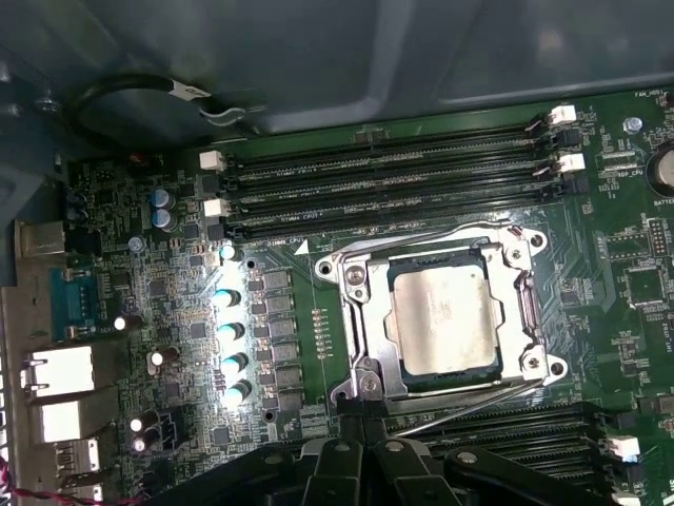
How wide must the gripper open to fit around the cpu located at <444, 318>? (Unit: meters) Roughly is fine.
Maybe 0.04 meters.
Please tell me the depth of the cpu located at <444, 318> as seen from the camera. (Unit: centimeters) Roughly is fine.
The depth is 18 centimeters.
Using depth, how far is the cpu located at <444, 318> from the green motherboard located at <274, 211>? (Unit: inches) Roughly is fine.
Roughly 3 inches in a straight line.
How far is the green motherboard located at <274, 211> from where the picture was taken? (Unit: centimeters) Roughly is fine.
19 centimeters, roughly.
